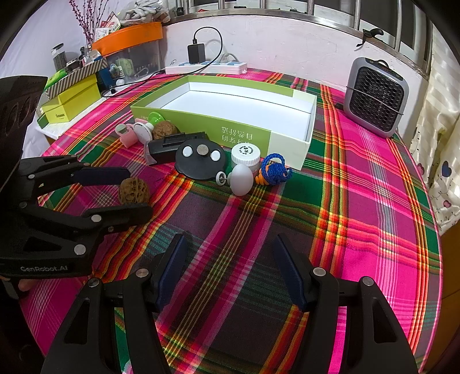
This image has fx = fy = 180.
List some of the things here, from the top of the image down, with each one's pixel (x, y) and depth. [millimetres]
1. black power adapter: [196, 51], 391 mm
2. white power strip: [231, 68], 385 mm
3. green white cardboard box: [274, 118], 229 mm
4. black plastic box: [163, 150], 164 mm
5. white round bottle: [248, 154], 155 mm
6. black round plastic device: [197, 159], 155 mm
7. blue rope bundle: [277, 173], 143 mm
8. white egg: [241, 180], 135 mm

